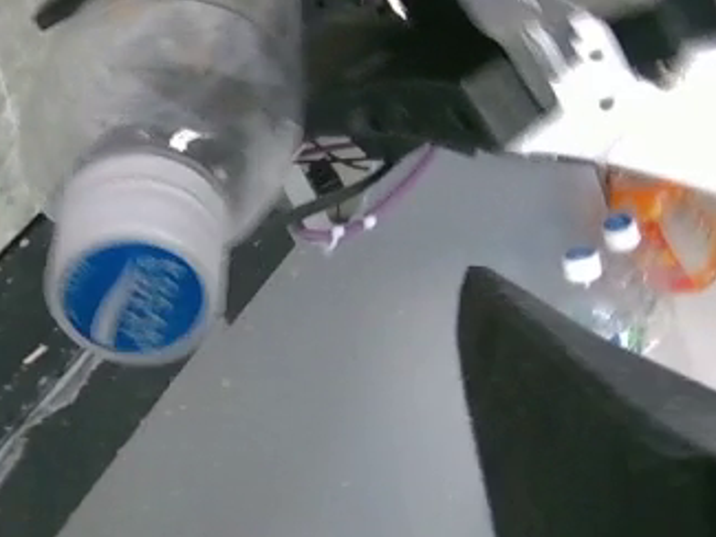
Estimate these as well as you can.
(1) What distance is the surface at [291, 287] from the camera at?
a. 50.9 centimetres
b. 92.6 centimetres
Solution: a
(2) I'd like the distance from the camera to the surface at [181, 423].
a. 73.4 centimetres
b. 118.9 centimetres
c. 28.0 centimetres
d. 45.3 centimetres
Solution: d
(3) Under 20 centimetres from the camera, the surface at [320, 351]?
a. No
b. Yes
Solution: a
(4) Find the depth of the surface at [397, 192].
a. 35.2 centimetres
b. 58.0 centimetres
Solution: b
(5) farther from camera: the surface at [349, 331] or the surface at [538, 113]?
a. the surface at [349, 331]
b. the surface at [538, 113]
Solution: a
